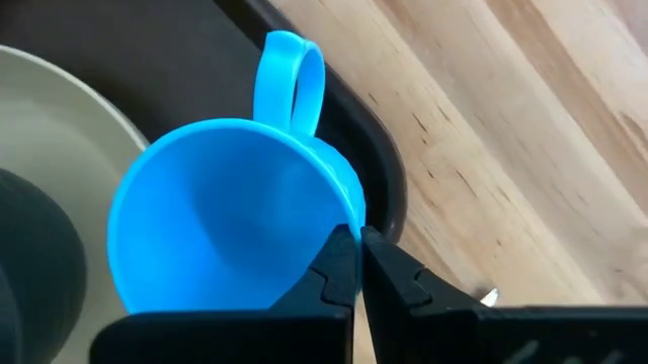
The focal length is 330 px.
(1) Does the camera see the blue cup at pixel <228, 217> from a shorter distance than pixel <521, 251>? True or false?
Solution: true
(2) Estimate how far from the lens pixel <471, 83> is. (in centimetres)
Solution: Pixel <471, 83> sits about 18.0 cm away.
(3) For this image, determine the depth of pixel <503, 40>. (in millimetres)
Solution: 174 mm.
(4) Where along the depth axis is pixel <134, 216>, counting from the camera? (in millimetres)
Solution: Depth: 109 mm.
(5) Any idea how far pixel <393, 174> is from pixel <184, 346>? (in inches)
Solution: Close to 5.8 in.
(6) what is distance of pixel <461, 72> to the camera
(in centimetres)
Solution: It's about 18.0 cm away.
